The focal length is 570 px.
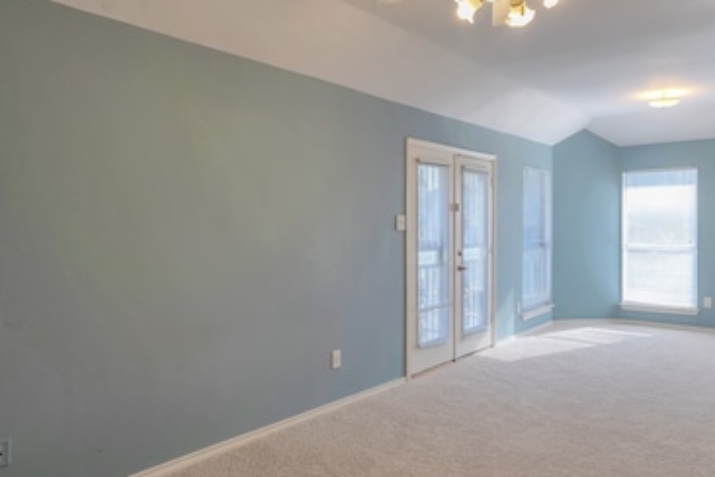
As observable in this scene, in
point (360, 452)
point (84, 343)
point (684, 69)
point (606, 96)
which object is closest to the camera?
point (84, 343)

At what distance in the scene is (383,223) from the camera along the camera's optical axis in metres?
4.67

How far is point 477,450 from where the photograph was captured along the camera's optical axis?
3400 millimetres

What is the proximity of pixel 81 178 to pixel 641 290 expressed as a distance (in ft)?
23.7

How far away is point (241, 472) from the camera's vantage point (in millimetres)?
3150

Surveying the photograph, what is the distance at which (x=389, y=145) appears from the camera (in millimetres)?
4723

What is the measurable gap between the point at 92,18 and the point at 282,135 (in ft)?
4.31

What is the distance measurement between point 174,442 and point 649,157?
6.98 meters

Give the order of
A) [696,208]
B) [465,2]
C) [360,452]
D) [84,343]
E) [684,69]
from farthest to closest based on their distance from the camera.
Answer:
[696,208] > [684,69] > [360,452] > [84,343] > [465,2]

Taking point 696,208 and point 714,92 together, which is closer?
point 714,92

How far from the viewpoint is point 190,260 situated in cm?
331

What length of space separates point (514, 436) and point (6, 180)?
3132 mm

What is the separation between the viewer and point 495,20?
2715 mm

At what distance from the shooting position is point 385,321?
4697mm

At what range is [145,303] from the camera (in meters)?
3.09

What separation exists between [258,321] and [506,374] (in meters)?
2.50

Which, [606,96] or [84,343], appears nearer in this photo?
[84,343]

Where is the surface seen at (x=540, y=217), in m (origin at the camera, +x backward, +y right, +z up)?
(-7.12, 2.32, 0.26)

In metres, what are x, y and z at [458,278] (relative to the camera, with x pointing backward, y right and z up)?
(-5.54, 0.99, -0.39)

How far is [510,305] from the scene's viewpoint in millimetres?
6449

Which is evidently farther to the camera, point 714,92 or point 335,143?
point 714,92

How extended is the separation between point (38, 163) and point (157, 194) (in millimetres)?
608

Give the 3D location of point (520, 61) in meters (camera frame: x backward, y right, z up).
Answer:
(-4.75, 1.38, 1.49)
